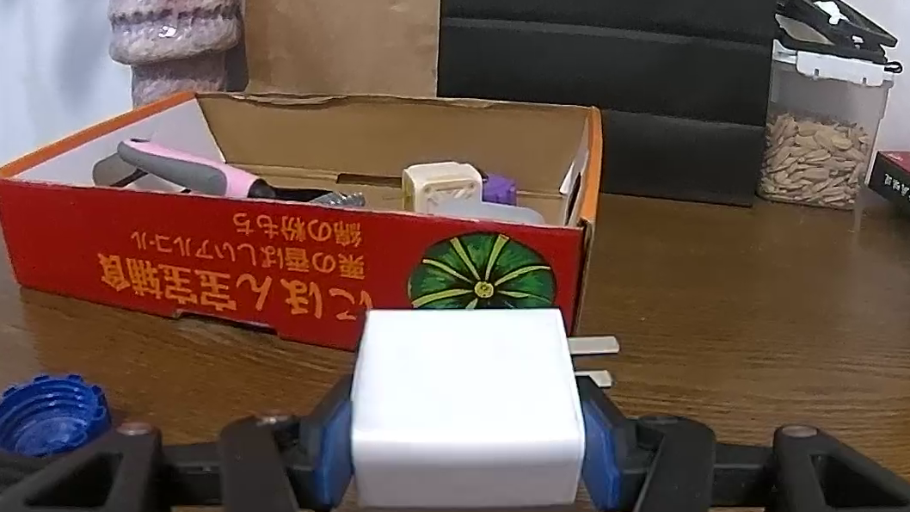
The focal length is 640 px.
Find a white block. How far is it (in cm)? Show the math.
Location: (464, 403)
Endpoints: (352, 409), (579, 408)
Apparent span = sqrt((579 - 352)^2 + (409 - 408)^2) = 227 px
Actual span: about 4.5 cm
Distance from the camera = focal length * actual span / apparent span = 640 * 4.5 / 227 = 12.7 cm
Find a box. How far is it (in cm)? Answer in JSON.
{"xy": [301, 270], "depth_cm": 26.3}
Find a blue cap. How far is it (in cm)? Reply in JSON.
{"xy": [47, 414], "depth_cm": 19.8}
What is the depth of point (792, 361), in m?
0.273
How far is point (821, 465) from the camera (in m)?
0.079
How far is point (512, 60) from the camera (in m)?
0.467
